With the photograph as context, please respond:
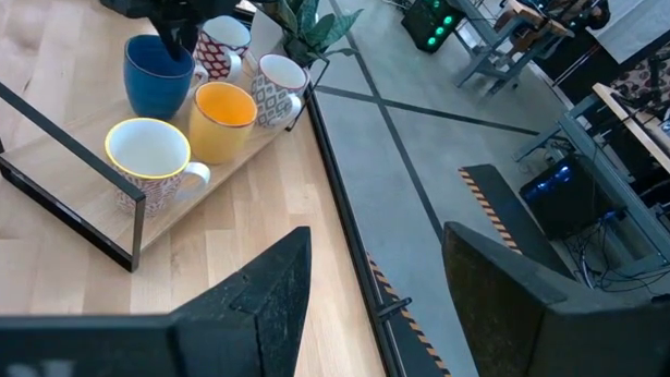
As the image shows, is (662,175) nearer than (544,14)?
Yes

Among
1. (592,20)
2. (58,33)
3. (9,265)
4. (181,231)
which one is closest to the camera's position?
(9,265)

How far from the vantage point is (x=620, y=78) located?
2444mm

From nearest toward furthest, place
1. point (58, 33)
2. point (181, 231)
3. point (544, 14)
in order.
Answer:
point (181, 231) → point (58, 33) → point (544, 14)

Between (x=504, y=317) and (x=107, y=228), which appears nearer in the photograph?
(x=504, y=317)

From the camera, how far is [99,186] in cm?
43.7

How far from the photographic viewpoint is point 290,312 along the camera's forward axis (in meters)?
0.082

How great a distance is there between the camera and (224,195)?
0.568 metres

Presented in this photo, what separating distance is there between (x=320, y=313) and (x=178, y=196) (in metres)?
0.262

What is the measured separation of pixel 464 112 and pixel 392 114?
0.844m

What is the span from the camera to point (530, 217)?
2.455 metres

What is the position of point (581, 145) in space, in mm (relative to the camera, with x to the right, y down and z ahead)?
(1713, -299, 2437)

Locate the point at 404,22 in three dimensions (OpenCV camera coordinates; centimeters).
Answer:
(66.3, -157.9, 334.1)

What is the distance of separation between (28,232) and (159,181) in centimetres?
18.2

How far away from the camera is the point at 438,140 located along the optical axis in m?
2.488

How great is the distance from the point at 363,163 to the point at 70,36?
1.523m

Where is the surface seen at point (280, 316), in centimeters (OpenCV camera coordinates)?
(-1.1, 2.7, 7.5)

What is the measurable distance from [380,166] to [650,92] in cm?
191.5

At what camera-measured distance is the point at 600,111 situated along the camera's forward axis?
249.6 centimetres

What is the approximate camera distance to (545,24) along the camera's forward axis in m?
2.828

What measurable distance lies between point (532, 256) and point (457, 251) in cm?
246.8

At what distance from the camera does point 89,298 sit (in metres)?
0.405
